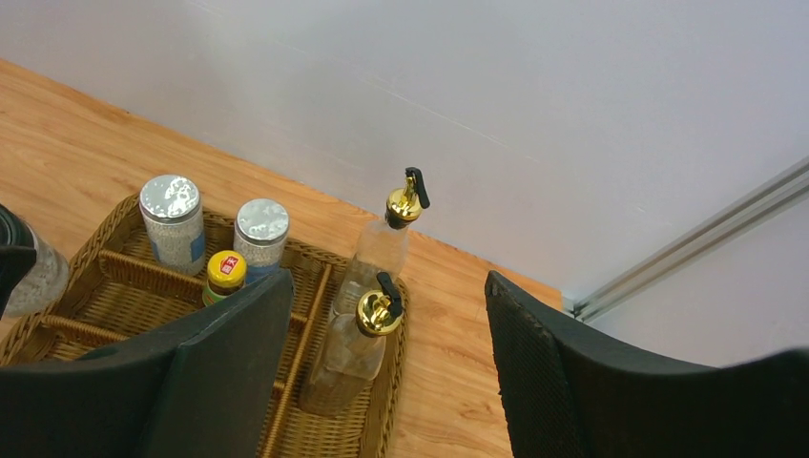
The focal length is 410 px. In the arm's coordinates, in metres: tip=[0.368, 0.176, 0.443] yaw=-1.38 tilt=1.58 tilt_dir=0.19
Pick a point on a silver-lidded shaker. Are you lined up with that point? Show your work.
Silver-lidded shaker: at (170, 193)
Going straight down, the gripper lands: below the image
Error right in the image ≈ -0.165 m
Error up in the image ≈ 0.226 m
Image right, in the arm's axes = (cos(yaw), sin(yaw)) = (cos(-1.38), sin(-1.38)) = (0.190, -0.982)
Image up, in the arm's axes = (-sin(yaw), cos(yaw)) = (0.982, 0.190)
Move = error right × image right + error up × image up = -0.165 × (0.190, -0.982) + 0.226 × (0.982, 0.190) = (0.191, 0.205) m
Target = tip + move = (0.368, 0.176) + (0.191, 0.205) = (0.559, 0.381) m
Distance to move = √(0.191² + 0.205²) = 0.280 m
Lined up (within 0.02 m)? 0.280 ≥ 0.02, so no
